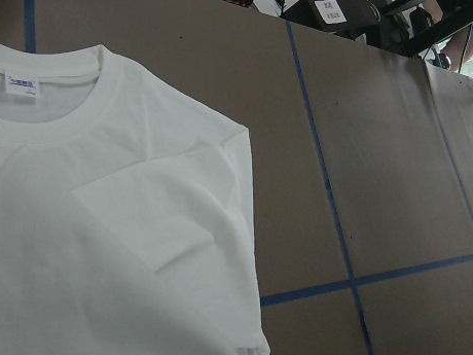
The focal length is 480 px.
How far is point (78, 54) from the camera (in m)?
0.489
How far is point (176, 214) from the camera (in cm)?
48.9
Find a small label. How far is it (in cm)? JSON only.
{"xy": [331, 13], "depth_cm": 91.0}
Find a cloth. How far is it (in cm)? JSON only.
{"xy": [32, 293], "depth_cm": 36.4}
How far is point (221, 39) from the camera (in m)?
0.635
